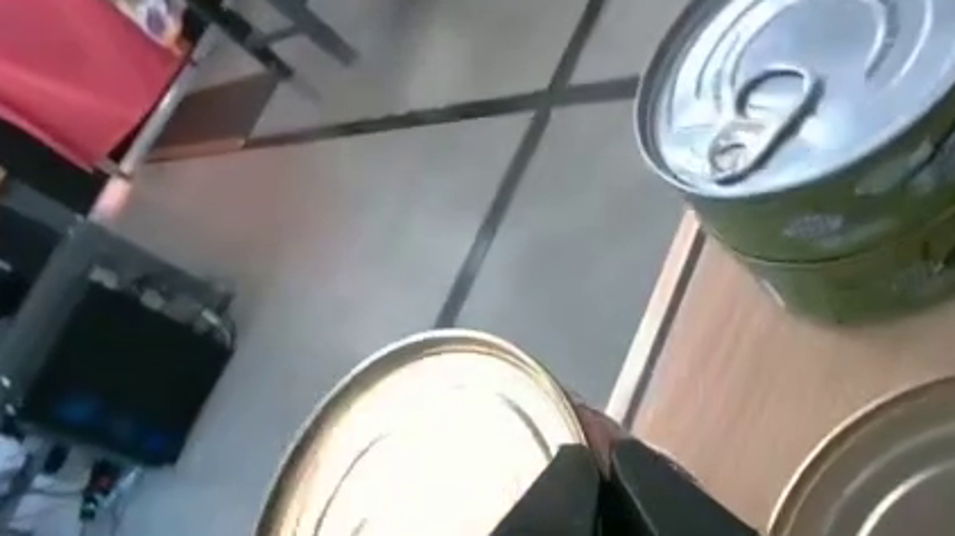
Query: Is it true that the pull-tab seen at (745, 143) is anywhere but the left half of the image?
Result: yes
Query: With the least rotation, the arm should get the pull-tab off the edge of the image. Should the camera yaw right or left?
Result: left
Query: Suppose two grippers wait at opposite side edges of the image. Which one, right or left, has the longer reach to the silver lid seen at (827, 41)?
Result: left
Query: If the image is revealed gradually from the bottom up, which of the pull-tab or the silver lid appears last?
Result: the silver lid
